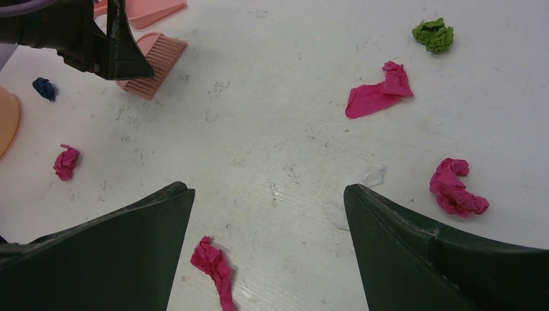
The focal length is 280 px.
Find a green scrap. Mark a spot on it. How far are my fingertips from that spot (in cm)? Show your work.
Where the fingertips would meet: pixel (266, 189), depth ≈ 14.9 cm
Green scrap: pixel (433, 35), depth ≈ 33.5 cm
Forward = object depth - fingertip depth = 33.5 - 14.9 = 18.6 cm
Right of the fingertips ≈ 19.7 cm
Down from the fingertips ≈ -16.2 cm
Distance = sqrt(forward^2 + right^2 + down^2) = sqrt(18.6^2 + 19.7^2 + (-16.2)^2) = 31.6 cm
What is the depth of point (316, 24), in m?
0.409
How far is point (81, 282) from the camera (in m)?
0.064
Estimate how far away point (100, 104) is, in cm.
49.4
